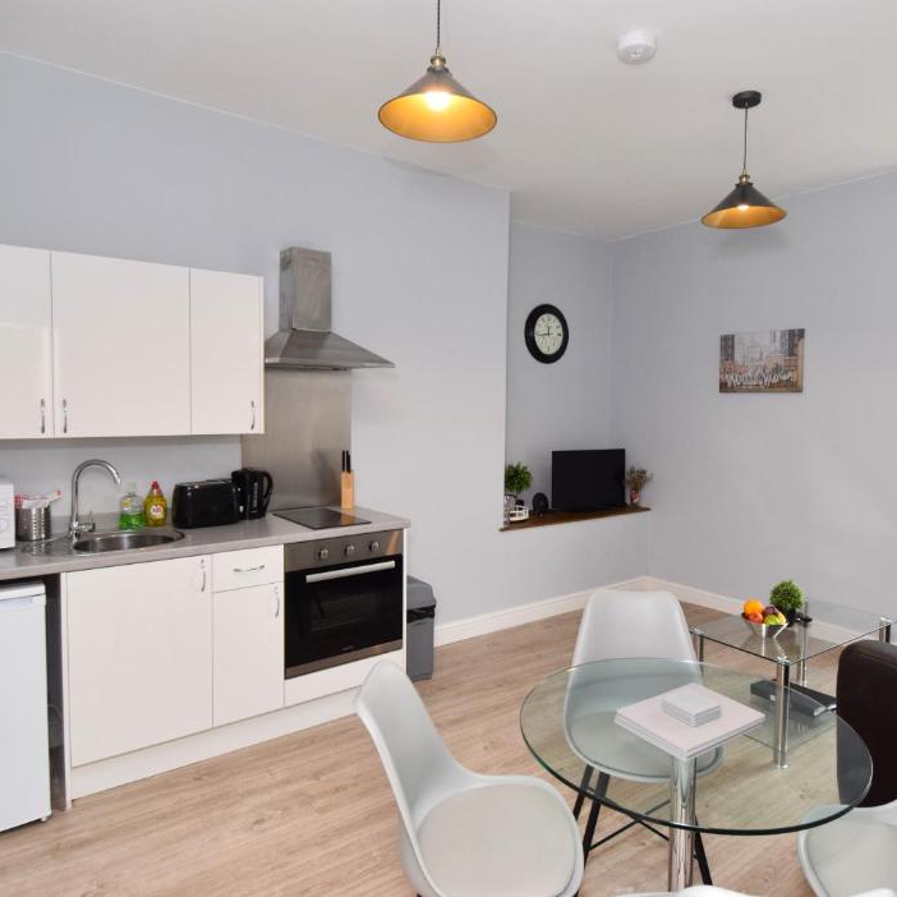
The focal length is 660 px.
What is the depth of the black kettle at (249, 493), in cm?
337.7
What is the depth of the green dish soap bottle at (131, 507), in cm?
312.1
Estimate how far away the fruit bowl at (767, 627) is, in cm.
306.8
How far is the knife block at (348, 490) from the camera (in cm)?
377.3
